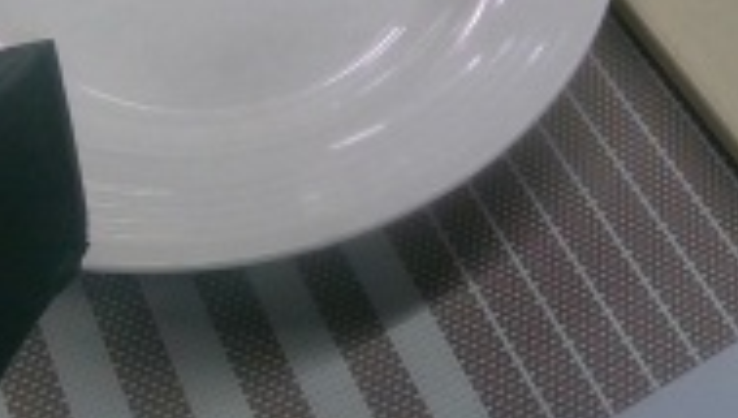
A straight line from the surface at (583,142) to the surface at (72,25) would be 13.7cm long.
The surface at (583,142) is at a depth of 21.8cm.
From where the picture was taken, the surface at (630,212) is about 21.0cm away.
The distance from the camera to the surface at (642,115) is 22.2cm.
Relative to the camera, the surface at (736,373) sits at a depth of 19.4cm.
